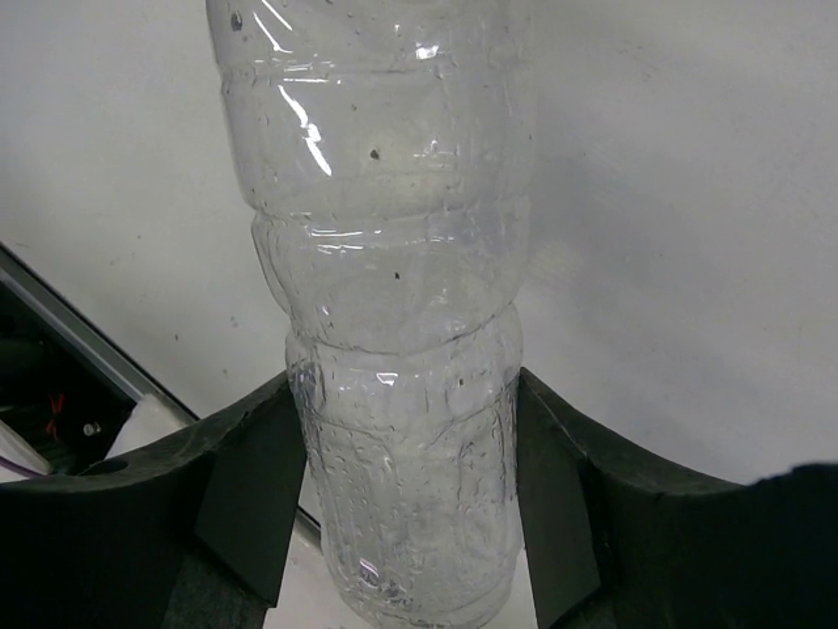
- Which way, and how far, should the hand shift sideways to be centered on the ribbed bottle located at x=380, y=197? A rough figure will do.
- 5 mm left.
